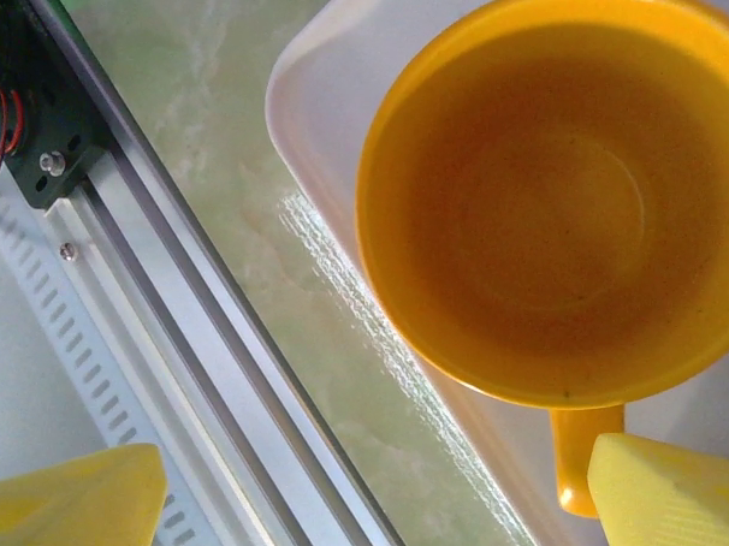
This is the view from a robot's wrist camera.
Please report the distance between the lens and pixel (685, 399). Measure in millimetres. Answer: 166
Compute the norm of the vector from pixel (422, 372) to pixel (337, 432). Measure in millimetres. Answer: 56
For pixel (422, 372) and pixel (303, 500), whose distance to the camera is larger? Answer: pixel (303, 500)
